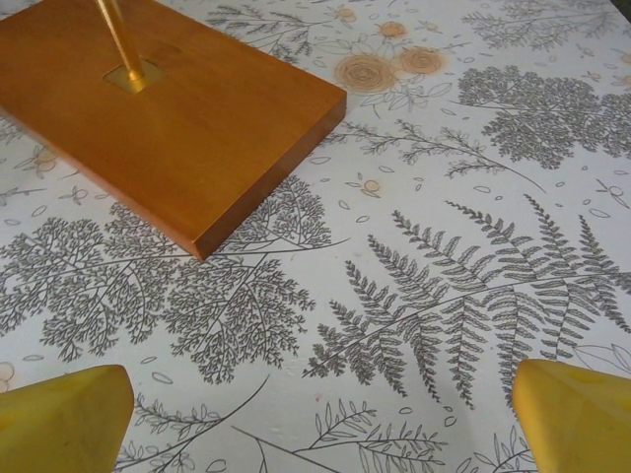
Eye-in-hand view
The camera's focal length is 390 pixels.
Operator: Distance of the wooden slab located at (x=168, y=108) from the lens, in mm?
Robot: ~203 mm
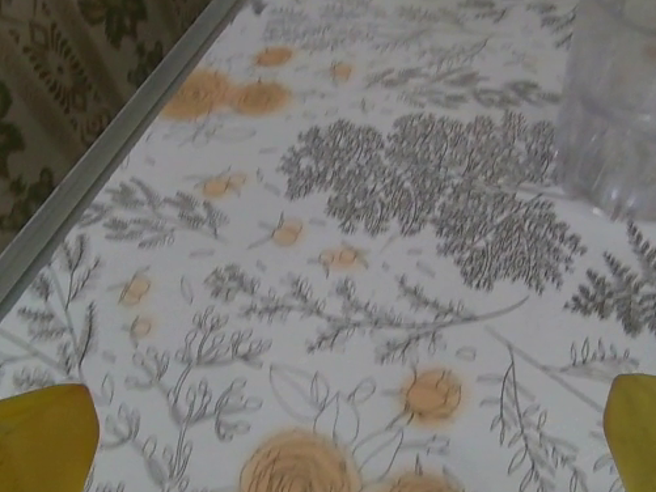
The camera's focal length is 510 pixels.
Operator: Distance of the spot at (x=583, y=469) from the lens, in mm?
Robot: ~164 mm
